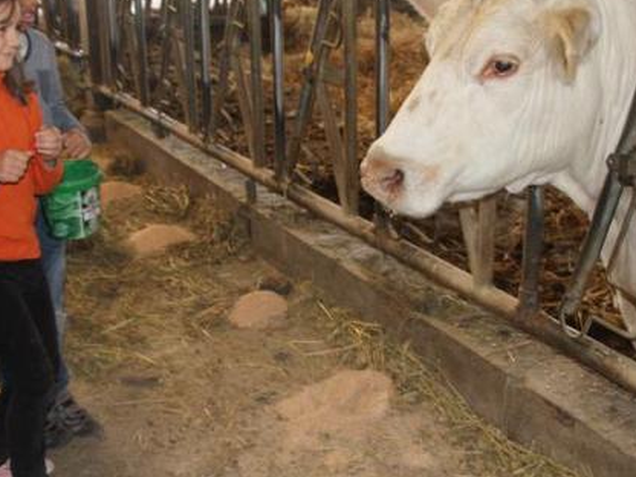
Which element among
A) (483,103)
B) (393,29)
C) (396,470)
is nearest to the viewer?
(483,103)

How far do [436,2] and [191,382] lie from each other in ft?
5.37

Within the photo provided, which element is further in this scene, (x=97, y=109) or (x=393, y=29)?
(x=393, y=29)

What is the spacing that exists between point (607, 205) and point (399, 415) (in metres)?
1.12

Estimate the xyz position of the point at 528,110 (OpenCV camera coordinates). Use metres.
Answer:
(0.52, -0.32, 2.22)

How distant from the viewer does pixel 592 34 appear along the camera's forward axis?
2218mm

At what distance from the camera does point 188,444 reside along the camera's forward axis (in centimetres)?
291

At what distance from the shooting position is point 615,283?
2518mm

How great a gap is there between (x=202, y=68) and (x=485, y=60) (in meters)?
2.87

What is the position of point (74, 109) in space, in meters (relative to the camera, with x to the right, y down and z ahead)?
(-2.01, -1.07, 7.04)

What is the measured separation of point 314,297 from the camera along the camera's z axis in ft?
12.5

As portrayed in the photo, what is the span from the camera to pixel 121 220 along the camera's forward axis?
4975 millimetres

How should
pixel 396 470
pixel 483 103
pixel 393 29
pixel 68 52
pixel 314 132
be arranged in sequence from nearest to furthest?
pixel 483 103, pixel 396 470, pixel 314 132, pixel 68 52, pixel 393 29

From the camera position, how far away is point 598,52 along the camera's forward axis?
226 centimetres

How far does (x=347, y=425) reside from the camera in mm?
2951

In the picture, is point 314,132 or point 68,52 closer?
point 314,132

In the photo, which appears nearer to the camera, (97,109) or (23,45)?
(23,45)

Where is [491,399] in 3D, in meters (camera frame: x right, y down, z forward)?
(0.54, 0.51, 2.83)

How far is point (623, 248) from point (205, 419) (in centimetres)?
149

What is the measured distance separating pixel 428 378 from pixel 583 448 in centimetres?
70

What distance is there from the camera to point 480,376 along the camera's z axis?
9.40 ft

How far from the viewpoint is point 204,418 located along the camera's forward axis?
3.06 meters

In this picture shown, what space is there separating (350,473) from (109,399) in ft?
3.30
